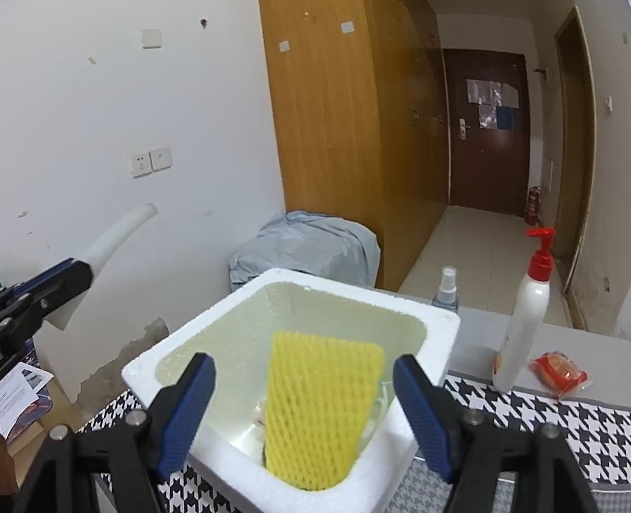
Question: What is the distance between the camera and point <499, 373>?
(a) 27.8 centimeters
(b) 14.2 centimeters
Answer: (a) 27.8 centimeters

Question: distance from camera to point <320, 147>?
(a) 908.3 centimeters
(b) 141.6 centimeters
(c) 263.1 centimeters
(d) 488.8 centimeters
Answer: (b) 141.6 centimeters

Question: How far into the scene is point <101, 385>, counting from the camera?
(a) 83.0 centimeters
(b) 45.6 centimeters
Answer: (a) 83.0 centimeters

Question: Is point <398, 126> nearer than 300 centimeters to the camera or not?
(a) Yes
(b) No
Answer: (a) Yes

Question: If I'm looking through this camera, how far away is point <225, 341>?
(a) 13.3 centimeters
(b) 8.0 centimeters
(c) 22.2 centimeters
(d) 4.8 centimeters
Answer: (c) 22.2 centimeters

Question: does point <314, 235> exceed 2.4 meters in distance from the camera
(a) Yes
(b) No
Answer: (b) No

